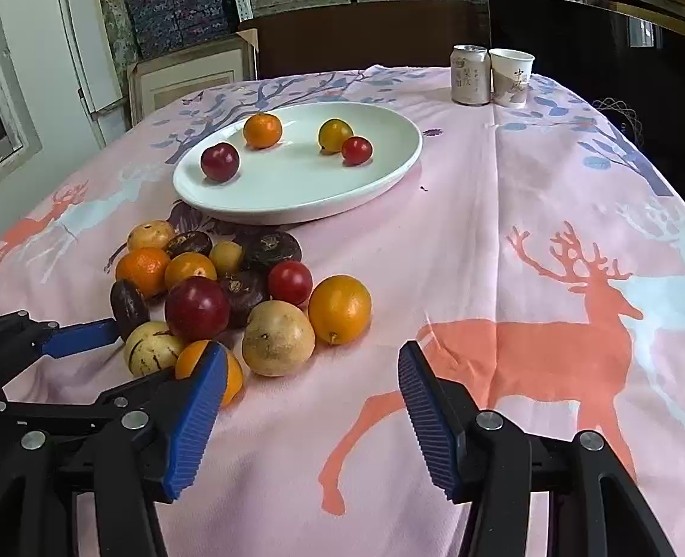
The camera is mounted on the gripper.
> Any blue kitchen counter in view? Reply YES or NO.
NO
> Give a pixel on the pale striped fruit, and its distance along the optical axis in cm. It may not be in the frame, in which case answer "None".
(151, 353), 18.5 centimetres
